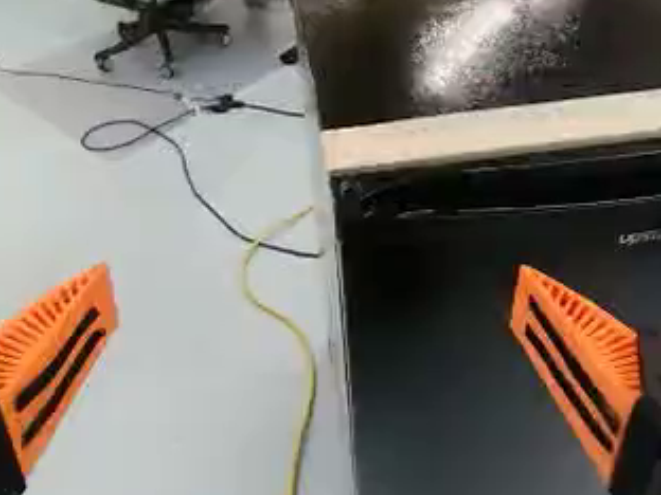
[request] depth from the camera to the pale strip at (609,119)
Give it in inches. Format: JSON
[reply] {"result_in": 14.3}
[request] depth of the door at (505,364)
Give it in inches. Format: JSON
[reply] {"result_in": 18.9}
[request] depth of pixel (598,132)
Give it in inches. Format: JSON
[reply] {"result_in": 13.9}
